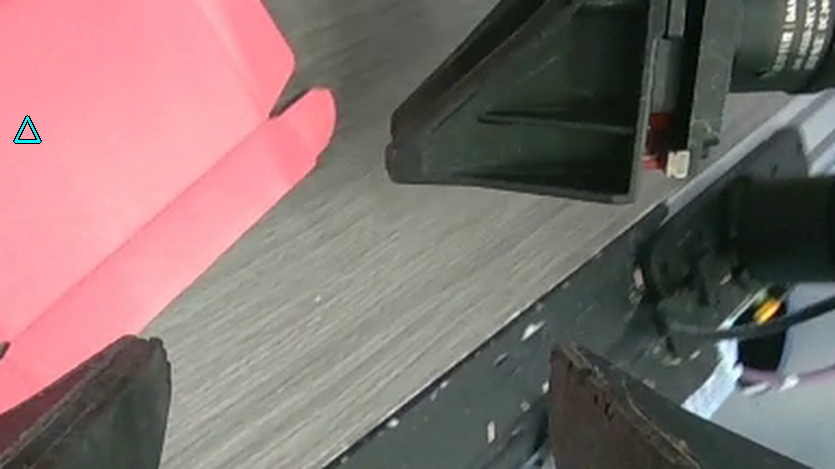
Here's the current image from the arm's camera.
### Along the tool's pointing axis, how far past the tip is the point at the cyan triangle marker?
105 mm

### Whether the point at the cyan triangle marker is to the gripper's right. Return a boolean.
false

